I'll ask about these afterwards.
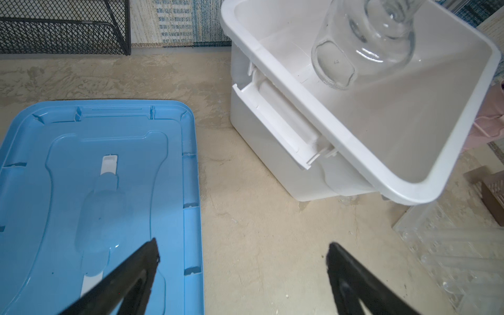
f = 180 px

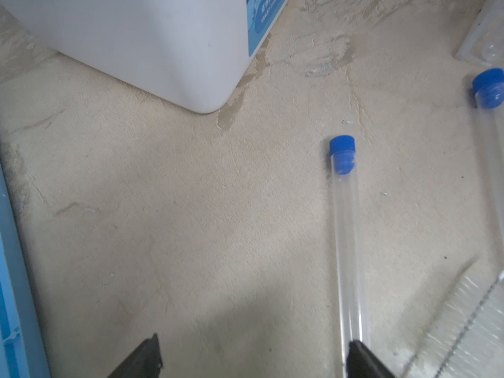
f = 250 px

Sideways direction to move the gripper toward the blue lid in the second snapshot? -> Right
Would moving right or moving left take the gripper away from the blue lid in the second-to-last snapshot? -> Right
